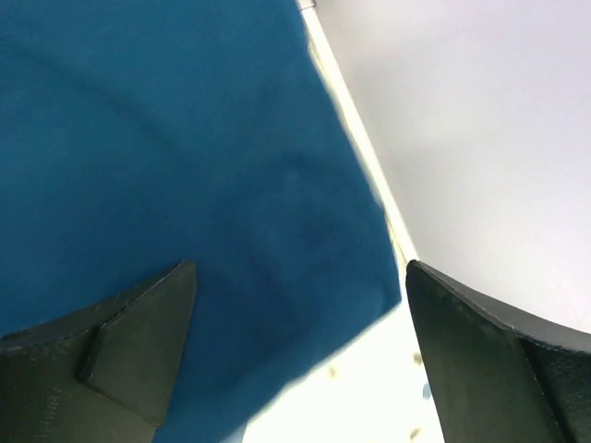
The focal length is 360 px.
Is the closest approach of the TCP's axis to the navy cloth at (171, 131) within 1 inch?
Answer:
No
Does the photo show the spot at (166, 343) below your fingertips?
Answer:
Yes
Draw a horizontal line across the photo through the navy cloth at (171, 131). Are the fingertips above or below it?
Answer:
Below
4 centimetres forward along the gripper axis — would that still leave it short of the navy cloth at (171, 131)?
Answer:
Yes
